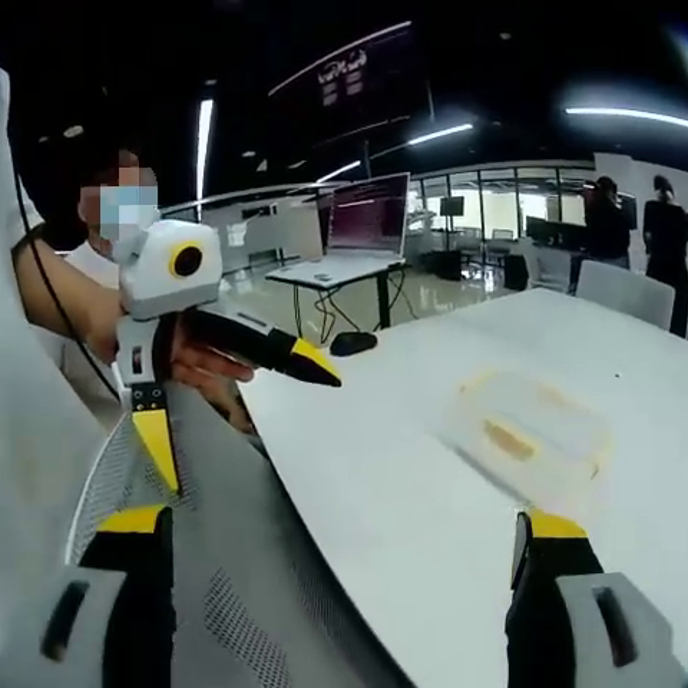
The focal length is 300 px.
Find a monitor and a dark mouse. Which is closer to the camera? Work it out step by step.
Monitor: at (367, 208), depth ≈ 79.6 cm
Dark mouse: at (347, 343), depth ≈ 61.2 cm
Comparison: 61.2 < 79.6
Answer: dark mouse
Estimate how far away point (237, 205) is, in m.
4.640
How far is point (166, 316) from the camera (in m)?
0.210
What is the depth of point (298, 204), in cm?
490.4
